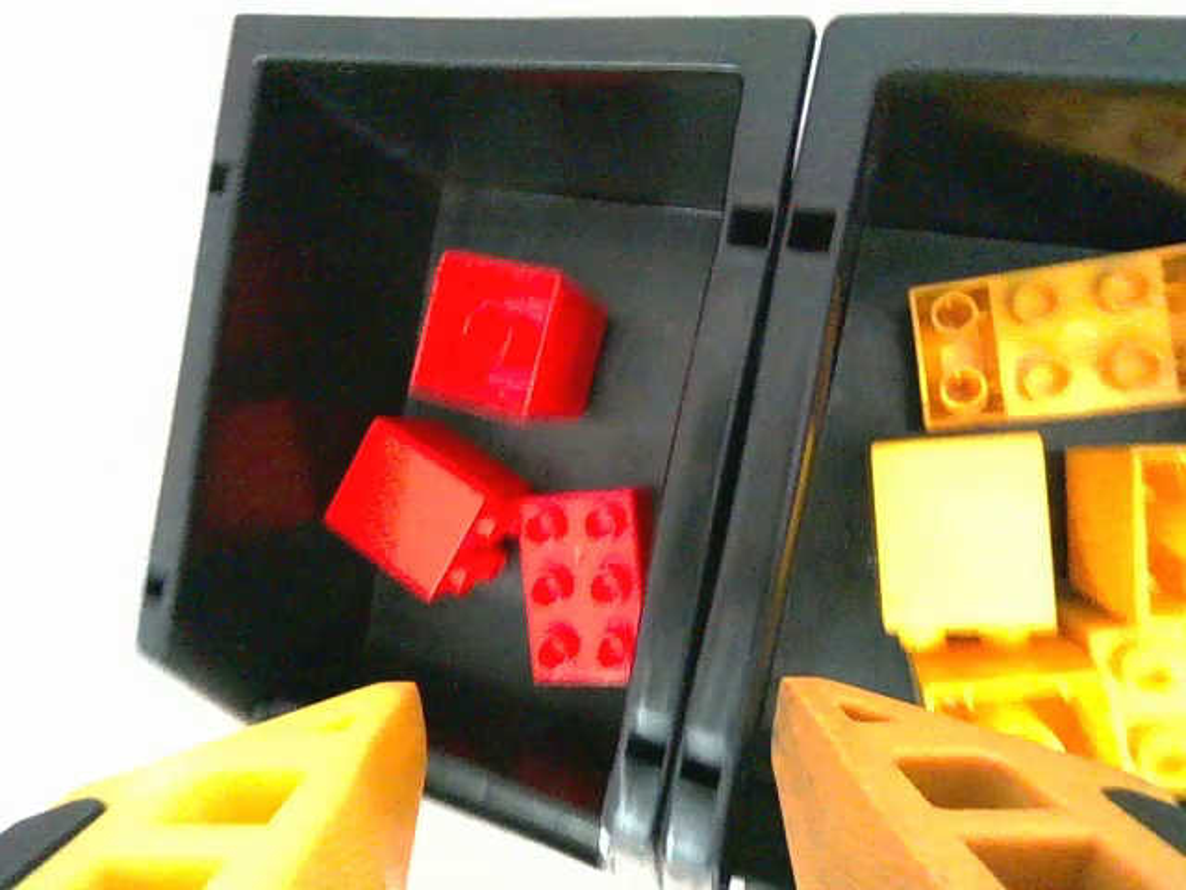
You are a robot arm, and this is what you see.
**Question:** If the gripper were directly over the yellow lego near x=960, y=514 but should be over the square red lego near x=512, y=332, which way should it shift to correct the error, right or left?
**Answer:** Left.

**Question:** Would a leftward swipe starting at the square red lego near x=512, y=332, as seen by the camera, head toward the yellow lego near x=960, y=514?
**Answer:** No.

**Question:** If the items were numbered upward starting from the bottom of the picture, which of the square red lego near x=512, y=332 or the yellow lego near x=960, y=514 gets the larger number?
**Answer:** The square red lego.

